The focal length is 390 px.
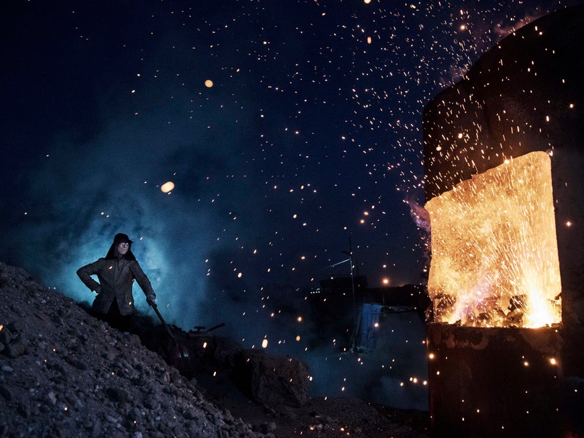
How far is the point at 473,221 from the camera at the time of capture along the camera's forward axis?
19.7ft

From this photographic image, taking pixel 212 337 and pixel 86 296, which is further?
pixel 86 296

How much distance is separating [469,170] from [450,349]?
7.36 ft

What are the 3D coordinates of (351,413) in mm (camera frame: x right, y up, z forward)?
(898, -2975, 5932)

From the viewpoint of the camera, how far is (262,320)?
2256 centimetres

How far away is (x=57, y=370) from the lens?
270cm

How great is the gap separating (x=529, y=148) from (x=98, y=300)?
18.7 feet

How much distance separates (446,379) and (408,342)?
12.7 meters

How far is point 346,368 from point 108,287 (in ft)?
44.0

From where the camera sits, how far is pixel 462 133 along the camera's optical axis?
17.0 ft

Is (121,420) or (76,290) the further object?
(76,290)

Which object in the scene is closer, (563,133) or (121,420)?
(121,420)

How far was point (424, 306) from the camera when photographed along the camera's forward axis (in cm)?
1107

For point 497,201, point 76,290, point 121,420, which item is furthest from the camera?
point 76,290

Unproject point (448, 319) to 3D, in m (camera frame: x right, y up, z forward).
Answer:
(2.30, -1.49, 5.77)

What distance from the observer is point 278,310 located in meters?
22.1

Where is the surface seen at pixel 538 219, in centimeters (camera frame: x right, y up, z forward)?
(334, -1, 533)

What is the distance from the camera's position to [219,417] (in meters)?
3.85

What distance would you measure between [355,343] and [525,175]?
11.9m

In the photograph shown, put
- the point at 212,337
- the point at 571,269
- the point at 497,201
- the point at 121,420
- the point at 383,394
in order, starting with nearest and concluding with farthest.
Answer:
the point at 121,420, the point at 571,269, the point at 497,201, the point at 212,337, the point at 383,394

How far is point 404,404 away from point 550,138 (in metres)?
14.6

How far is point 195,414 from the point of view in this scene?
3.42 metres

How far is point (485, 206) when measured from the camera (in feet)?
19.5
